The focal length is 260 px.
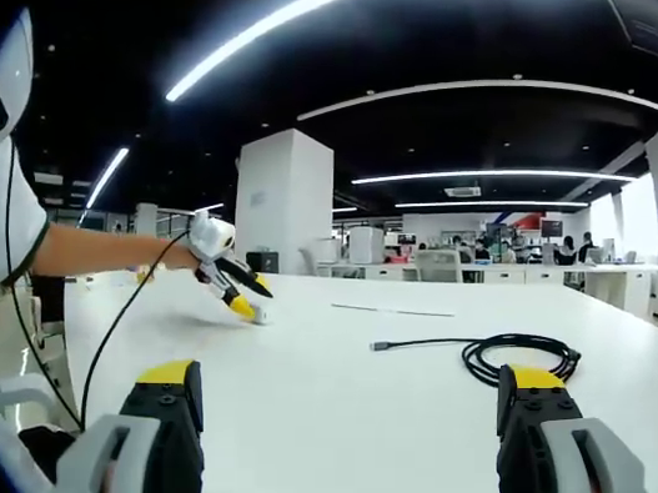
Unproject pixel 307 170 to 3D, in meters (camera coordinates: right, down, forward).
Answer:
(-0.310, -1.084, 3.654)

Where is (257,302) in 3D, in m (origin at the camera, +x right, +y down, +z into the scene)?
(-0.189, 0.147, 0.671)

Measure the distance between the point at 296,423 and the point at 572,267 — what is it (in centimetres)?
305.8

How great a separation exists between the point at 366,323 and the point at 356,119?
11.268 ft

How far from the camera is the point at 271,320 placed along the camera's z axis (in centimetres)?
49.8

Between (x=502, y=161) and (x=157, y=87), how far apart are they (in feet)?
17.952

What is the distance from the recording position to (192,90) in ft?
8.006

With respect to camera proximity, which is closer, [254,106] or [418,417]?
[418,417]

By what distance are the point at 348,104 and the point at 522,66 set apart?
81.42 inches

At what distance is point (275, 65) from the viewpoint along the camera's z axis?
7.350ft

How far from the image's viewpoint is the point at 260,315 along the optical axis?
18.10 inches

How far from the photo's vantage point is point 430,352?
0.312 meters

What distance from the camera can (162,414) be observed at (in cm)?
6.2

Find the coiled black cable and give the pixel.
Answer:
(520, 355)

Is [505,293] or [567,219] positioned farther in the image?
[567,219]

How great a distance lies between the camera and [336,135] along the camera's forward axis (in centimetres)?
380.7

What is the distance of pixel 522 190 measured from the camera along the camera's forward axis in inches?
187.37

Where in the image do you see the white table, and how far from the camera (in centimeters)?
(347, 424), 17.0 centimeters

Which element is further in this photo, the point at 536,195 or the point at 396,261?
the point at 536,195
